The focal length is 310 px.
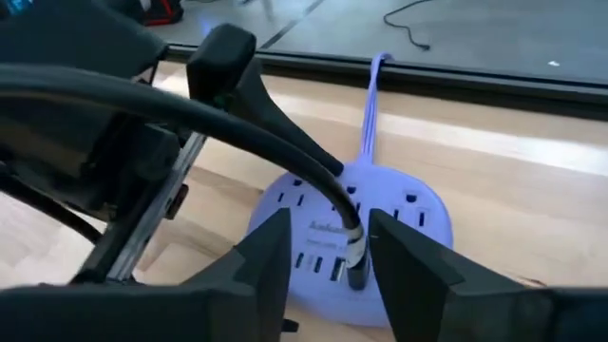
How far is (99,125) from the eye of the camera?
0.345 ft

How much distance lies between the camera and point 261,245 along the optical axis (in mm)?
74

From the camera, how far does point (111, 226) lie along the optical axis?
0.137m

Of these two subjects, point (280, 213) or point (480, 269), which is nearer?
point (480, 269)

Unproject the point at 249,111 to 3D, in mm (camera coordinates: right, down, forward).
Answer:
(-30, -33, 174)

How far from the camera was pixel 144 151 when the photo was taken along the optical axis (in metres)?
0.139

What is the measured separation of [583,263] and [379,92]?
0.642ft

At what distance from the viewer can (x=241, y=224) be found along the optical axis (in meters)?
0.218

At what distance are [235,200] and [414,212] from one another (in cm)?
13.1

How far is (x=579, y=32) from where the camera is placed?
1612mm

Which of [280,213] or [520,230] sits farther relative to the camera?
[520,230]

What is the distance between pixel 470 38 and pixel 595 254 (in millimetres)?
1982

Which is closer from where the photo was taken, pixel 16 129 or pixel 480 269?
pixel 480 269

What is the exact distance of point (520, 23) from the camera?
1.787m

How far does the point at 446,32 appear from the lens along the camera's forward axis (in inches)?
73.26

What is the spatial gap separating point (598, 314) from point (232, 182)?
23.3 centimetres

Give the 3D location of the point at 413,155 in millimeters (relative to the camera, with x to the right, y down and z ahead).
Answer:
(84, -11, 230)
